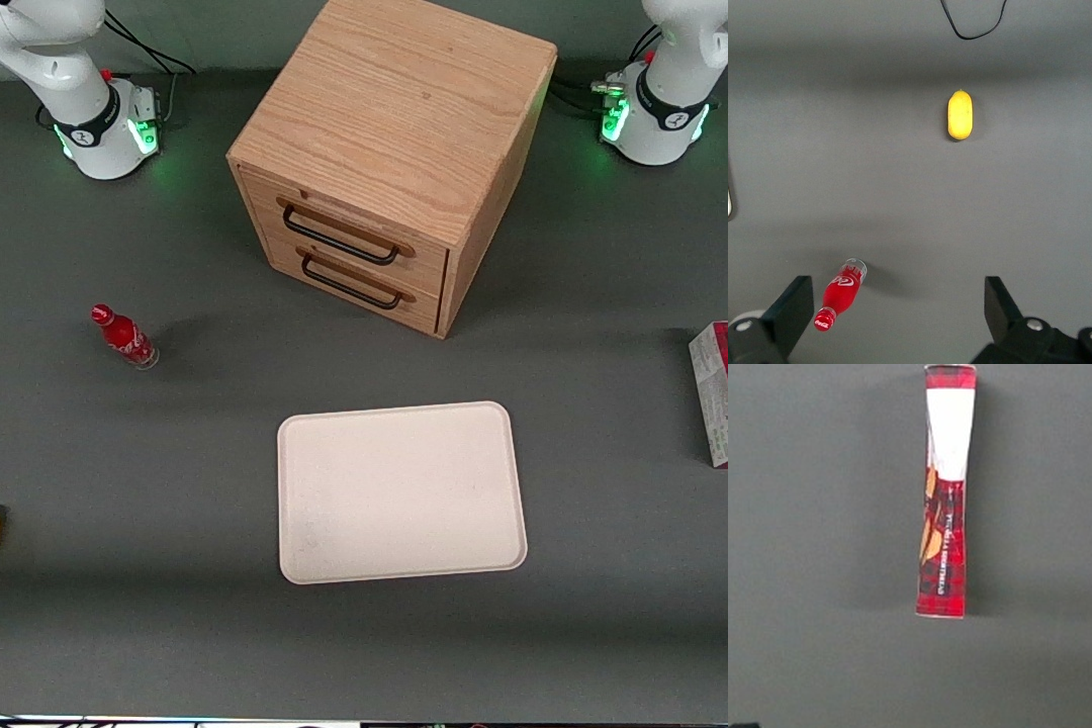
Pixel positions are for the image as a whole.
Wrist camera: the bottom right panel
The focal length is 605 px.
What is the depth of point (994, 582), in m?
0.61
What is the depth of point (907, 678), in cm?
63.4
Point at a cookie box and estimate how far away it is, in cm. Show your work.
Position in the image: (944, 492)
Edge pixels: (925, 488), (965, 490)
Size in pixels = √((965 - 925)² + (490 - 488)²) = 40 px
True size ≈ 3.3 cm
Distance from the camera = focal length · true size / size in pixels = 605 · 3.3 / 40 = 49.9 cm
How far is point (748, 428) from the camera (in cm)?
58.4
